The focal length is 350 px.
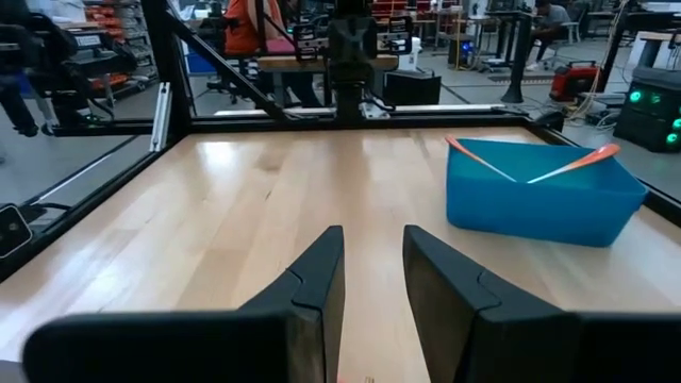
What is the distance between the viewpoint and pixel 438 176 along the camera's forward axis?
525 mm

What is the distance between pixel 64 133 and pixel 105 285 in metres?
0.62

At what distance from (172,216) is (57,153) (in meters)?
3.76

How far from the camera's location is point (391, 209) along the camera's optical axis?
1.450 feet

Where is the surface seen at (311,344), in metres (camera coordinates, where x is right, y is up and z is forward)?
(-0.004, -0.024, 0.055)

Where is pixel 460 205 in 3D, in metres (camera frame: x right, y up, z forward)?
(0.134, -0.016, 0.385)

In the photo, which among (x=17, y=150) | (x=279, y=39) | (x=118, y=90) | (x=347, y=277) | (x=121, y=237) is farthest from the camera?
(x=118, y=90)

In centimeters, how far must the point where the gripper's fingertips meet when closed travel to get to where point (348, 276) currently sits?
23.3

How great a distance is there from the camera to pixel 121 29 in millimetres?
5105

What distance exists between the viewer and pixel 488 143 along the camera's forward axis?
18.07 inches

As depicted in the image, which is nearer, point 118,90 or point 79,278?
point 79,278

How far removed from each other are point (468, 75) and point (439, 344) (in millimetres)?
5522

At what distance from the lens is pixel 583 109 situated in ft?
11.42

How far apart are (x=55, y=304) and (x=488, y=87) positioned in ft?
15.56

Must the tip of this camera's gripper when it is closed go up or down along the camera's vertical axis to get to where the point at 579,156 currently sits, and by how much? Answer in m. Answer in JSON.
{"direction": "up", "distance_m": 0.061}

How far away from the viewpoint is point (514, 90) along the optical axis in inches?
156.87

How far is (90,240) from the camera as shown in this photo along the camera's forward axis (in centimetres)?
40.0

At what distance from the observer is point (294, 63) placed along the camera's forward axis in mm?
1945

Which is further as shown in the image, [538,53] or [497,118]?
[538,53]

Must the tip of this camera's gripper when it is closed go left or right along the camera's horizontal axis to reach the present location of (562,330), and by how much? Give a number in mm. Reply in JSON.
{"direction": "right", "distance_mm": 17}

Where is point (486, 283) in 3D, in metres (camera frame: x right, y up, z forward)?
(0.030, -0.019, 0.071)

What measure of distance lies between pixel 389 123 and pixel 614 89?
4148 millimetres

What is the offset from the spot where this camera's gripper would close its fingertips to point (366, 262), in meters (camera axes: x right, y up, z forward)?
(0.017, -0.053, 0.242)

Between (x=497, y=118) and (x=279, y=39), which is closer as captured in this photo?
(x=497, y=118)

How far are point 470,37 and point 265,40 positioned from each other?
148.45 inches

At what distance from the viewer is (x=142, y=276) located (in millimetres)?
343

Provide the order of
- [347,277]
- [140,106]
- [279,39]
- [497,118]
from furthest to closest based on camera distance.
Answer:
1. [140,106]
2. [279,39]
3. [497,118]
4. [347,277]
